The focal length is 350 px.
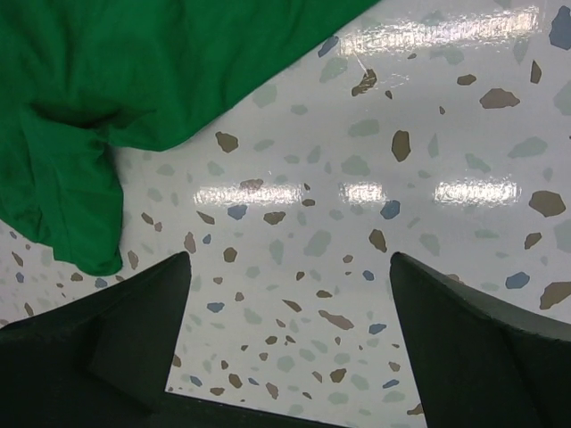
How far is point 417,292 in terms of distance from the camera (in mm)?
118

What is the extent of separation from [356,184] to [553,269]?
0.144 metres

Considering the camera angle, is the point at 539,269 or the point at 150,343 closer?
the point at 150,343

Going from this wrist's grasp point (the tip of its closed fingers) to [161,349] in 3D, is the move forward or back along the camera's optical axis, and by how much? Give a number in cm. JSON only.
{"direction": "back", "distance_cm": 3.2}

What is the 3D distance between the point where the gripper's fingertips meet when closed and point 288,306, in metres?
0.167

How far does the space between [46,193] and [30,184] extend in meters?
0.022

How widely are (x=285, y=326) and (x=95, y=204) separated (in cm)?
20.0

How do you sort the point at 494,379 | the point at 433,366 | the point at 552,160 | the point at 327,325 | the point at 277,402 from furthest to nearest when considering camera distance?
the point at 277,402
the point at 327,325
the point at 552,160
the point at 433,366
the point at 494,379

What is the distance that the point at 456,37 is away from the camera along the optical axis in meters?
0.204

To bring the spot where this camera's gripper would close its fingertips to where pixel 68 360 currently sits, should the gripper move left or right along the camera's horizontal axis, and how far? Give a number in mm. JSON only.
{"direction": "left", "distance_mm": 43}

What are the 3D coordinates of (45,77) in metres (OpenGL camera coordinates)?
(-0.202, 0.117, -0.283)

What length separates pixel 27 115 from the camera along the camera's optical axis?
26.0cm

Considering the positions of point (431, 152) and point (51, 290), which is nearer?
point (431, 152)

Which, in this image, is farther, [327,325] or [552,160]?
[327,325]

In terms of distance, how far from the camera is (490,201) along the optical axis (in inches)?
9.04

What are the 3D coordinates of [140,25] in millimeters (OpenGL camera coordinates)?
(-110, 141, -251)

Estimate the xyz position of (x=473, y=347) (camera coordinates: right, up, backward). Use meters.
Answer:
(0.042, -0.030, -0.082)

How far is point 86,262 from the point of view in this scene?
1.123 feet

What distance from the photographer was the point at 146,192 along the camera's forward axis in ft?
1.012

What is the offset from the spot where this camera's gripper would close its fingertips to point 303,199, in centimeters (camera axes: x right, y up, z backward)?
(1.0, 3.3, -11.8)

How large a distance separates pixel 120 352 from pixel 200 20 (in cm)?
23.0

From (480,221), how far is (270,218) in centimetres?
15.2

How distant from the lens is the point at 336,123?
241 millimetres

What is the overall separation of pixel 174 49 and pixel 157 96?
0.036m

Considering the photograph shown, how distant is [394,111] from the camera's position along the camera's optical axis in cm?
22.8

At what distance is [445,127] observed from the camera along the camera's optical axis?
22.2 cm

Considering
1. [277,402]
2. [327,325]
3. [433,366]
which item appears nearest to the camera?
[433,366]
